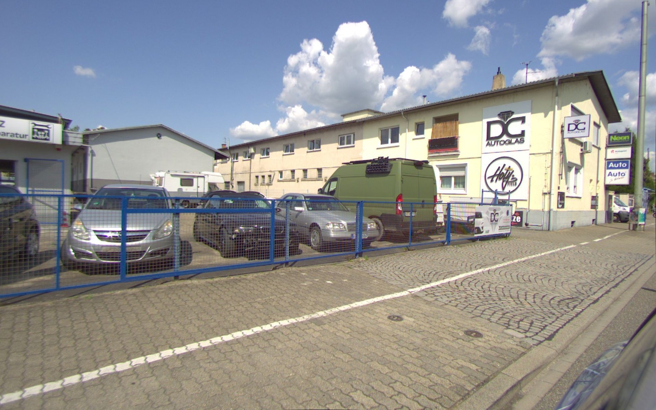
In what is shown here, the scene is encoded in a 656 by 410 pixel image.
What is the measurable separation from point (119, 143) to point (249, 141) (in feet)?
44.9

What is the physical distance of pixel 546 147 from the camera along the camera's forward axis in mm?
17075

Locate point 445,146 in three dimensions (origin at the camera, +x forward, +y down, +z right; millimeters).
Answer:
(21149, -3309, 7567)

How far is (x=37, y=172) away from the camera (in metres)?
11.1

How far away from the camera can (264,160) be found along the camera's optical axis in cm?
3803

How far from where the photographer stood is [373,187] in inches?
430

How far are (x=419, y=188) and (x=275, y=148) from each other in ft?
89.7

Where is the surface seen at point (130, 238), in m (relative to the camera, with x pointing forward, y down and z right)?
(5.58, 0.59, -3.18)

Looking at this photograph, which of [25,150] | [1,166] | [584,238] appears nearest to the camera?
[25,150]

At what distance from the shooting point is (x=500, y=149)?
61.5 feet

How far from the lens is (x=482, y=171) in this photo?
19512 millimetres

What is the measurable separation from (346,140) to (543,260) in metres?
21.5

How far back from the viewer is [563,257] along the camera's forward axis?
878 centimetres

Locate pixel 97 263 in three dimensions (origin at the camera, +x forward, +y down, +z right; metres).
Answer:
(5.18, 0.92, -3.46)

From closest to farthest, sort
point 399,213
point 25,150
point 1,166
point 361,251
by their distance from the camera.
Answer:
point 361,251, point 399,213, point 25,150, point 1,166

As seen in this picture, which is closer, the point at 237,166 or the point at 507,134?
the point at 507,134

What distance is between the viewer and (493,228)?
1212 centimetres

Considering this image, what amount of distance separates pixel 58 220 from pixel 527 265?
851cm

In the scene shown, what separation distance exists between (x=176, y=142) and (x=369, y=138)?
740 inches

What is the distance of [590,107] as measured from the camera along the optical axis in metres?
19.8

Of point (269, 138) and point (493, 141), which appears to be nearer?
point (493, 141)

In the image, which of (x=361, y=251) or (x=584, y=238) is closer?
(x=361, y=251)

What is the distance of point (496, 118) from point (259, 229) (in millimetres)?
17158
